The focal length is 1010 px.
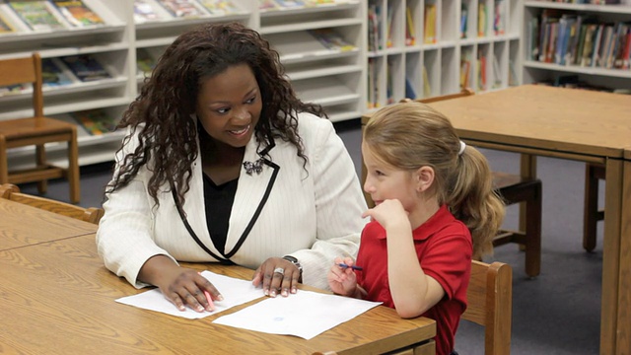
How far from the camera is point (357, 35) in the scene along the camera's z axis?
7125mm

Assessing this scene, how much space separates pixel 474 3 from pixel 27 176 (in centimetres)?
383

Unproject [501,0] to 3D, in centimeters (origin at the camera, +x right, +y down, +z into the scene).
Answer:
(144, -137, 781)

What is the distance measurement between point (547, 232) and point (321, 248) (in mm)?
2713

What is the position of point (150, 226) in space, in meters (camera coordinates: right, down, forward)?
(-0.37, 0.11, 2.24)

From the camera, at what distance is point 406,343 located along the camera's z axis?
5.58 feet

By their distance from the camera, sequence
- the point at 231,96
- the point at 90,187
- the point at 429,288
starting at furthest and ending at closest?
1. the point at 90,187
2. the point at 231,96
3. the point at 429,288

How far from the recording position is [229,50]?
6.98ft

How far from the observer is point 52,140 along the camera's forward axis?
204 inches

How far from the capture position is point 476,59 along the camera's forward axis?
7828 mm

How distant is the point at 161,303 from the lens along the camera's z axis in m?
1.92

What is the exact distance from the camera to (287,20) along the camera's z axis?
691 centimetres

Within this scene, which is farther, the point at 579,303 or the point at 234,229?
the point at 579,303

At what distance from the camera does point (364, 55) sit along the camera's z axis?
711 cm

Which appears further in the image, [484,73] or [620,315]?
[484,73]

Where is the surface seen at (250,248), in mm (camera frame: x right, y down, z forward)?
(-139, 152, 2174)

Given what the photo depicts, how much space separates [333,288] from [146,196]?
551mm

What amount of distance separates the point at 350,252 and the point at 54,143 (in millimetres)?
3870

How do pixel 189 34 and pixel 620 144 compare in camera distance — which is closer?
pixel 189 34

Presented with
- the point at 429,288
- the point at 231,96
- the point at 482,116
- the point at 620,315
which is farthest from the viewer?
the point at 482,116

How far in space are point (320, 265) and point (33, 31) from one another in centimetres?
380

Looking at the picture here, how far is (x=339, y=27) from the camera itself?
7215 millimetres

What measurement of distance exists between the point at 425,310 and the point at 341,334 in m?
0.17
